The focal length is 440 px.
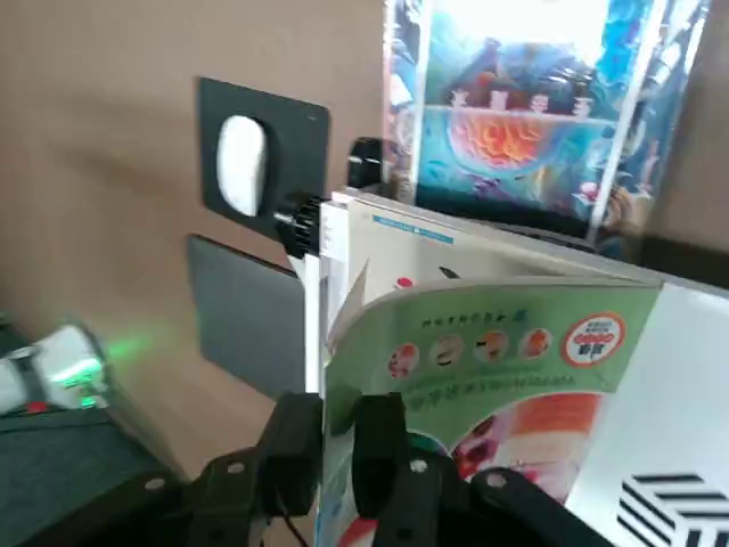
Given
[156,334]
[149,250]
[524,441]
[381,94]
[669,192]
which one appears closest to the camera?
[524,441]

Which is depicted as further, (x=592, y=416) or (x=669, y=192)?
(x=669, y=192)

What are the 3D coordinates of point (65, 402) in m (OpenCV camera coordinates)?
(-0.683, 0.282, 0.985)

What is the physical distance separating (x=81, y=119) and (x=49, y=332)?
0.749 meters

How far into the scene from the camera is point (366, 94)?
39.3 cm

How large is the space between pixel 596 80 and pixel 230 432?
2.375 feet

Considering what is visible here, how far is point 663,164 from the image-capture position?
279 mm

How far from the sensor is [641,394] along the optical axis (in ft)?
0.736

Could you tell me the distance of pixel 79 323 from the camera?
1.030m

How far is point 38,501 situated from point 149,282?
2.001 feet

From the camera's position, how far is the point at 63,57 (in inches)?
26.64

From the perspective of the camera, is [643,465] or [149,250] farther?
[149,250]

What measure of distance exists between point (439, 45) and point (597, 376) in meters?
0.232

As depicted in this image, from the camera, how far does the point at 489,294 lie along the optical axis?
7.01 inches

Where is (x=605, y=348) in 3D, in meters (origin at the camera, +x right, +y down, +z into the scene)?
(0.114, 0.034, 0.210)

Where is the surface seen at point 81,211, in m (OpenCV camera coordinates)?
(-0.539, -0.125, 0.821)

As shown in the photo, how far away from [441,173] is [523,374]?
180 millimetres

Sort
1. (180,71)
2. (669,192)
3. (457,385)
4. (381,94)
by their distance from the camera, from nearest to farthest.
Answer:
(457,385) → (669,192) → (381,94) → (180,71)

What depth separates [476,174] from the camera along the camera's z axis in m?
0.328

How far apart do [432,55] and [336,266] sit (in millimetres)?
159

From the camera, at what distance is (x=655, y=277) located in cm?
20.6

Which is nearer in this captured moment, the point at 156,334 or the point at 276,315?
the point at 276,315

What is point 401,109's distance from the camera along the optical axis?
371 millimetres
